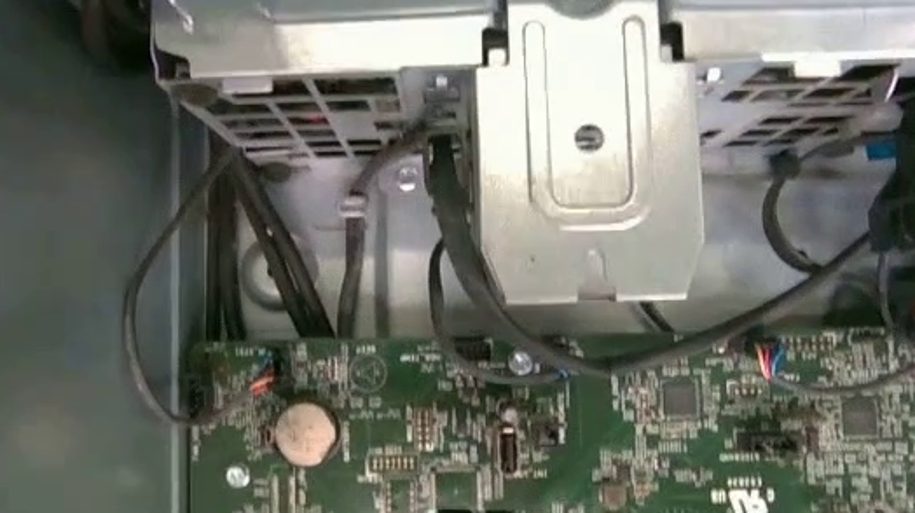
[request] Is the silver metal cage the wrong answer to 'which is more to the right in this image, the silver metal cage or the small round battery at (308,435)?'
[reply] No
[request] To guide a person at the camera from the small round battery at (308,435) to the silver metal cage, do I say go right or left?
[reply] Right
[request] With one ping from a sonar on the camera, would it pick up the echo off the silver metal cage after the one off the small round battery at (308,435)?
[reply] No
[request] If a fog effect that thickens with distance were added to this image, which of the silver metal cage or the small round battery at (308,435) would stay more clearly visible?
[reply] The silver metal cage
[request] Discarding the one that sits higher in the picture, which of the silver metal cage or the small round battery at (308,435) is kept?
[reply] The small round battery
